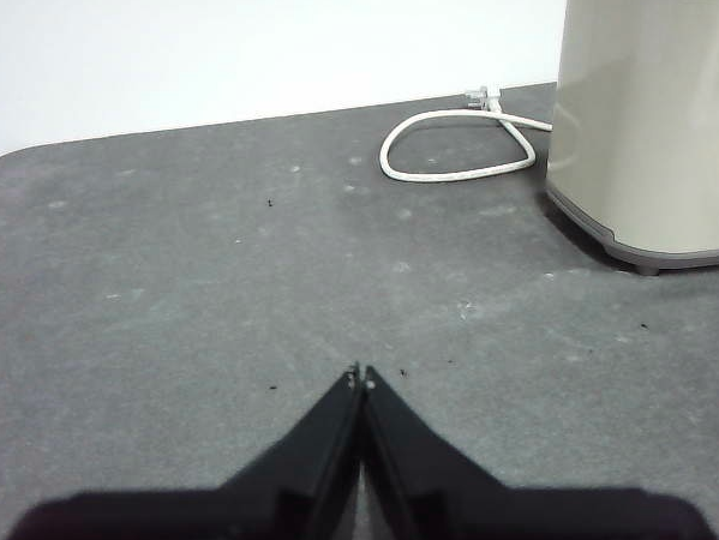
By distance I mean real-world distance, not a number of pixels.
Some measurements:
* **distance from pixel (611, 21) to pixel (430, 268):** 18.7 cm
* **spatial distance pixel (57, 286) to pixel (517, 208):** 36.8 cm
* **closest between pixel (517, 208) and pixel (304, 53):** pixel (517, 208)
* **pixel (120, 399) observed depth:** 30.4 cm
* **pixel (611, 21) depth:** 31.8 cm
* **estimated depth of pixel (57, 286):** 41.0 cm
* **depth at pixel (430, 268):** 39.2 cm
